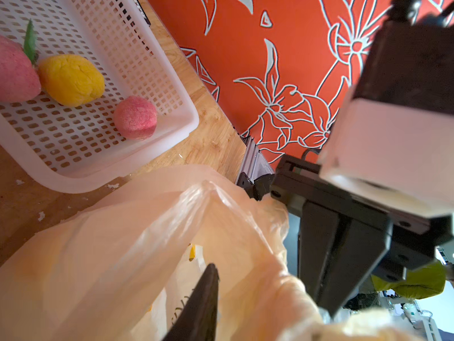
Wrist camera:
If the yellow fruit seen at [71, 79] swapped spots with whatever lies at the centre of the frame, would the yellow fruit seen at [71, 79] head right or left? right
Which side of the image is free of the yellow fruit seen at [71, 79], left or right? right
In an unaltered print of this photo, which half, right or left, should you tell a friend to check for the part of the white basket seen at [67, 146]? left
